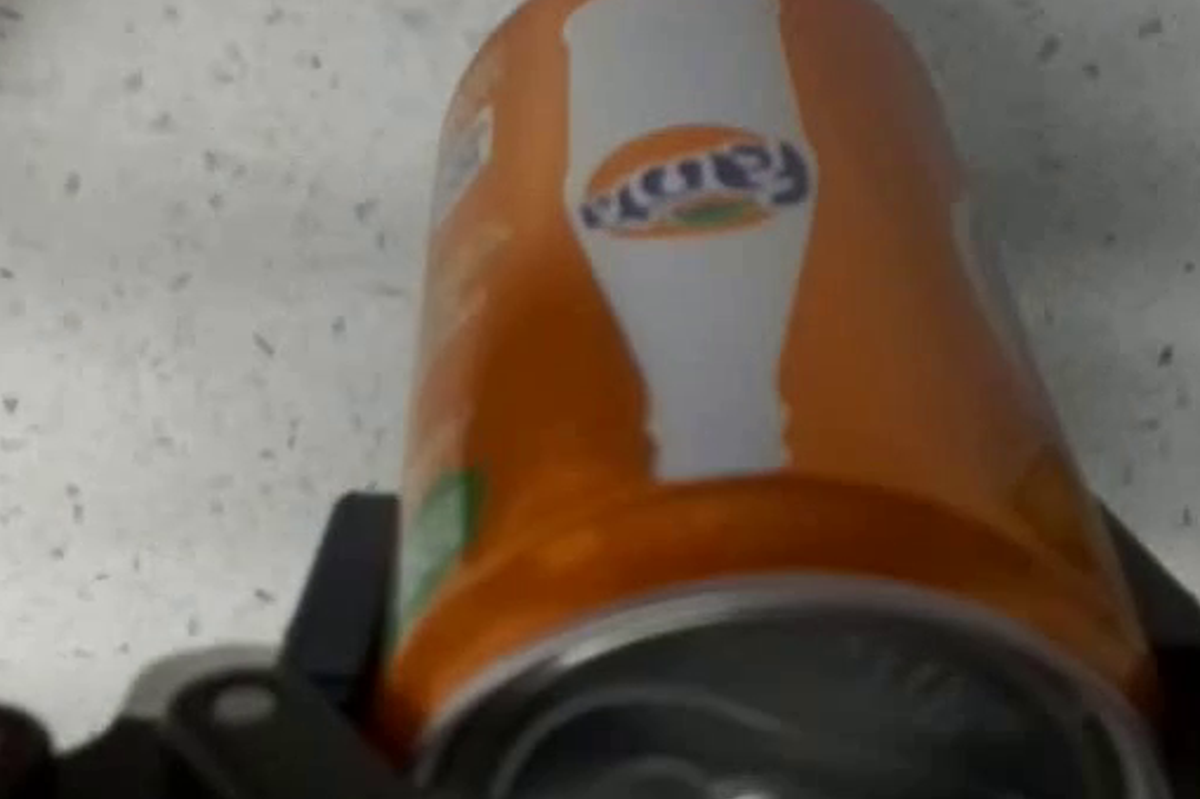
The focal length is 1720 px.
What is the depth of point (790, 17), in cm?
17.5
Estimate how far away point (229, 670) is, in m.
0.128
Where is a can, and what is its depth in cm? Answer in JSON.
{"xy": [769, 630], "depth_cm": 12.0}
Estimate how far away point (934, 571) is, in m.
0.119
